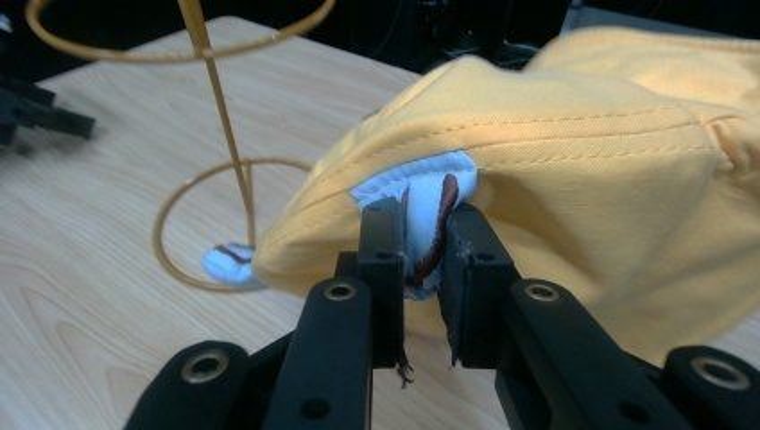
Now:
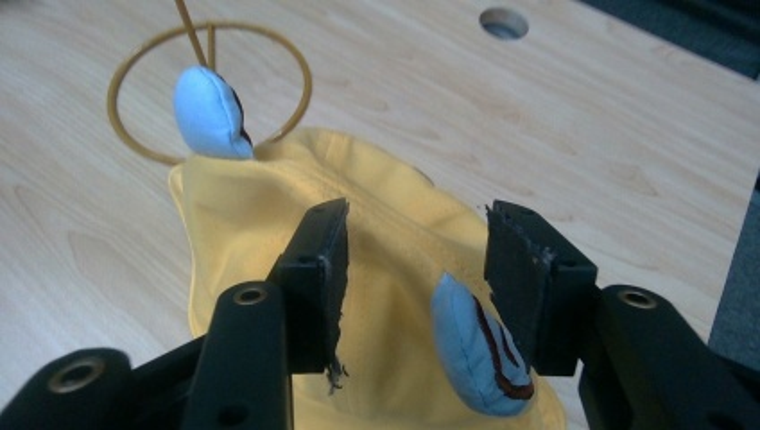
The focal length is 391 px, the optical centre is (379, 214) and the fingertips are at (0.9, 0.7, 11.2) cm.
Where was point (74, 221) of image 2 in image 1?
[114, 356]
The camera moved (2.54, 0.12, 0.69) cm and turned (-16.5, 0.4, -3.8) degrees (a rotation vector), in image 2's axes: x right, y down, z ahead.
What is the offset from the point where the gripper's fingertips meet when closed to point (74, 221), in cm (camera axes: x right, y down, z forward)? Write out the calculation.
Same point in image 1: (114, 356)
Lens distortion: small
With the camera's turn undone = (114, 356) rotated by (16.5, -0.4, 3.8) degrees = (119, 221)
Parallax in x = 119 - 74 = 45 px
Pixels from centre = 119 - 379 = -260 px
Depth = (focal length * move right - pixels from centre * move ahead) / parallax = (391 * 2.54 - (-260) * 0.69) / 45 = (993.14 - (-179.4)) / 45 = 1172.54 / 45 = 26.1 cm
Right of the camera: about -20.6 cm
Down from the camera: about 0.5 cm
Offset = (right, down, depth) - fingertips = (-20.6, 0.5, 26.1) - (0.9, 0.7, 11.2) = (-21.5, -0.2, 14.9) cm
Between the fingers? no
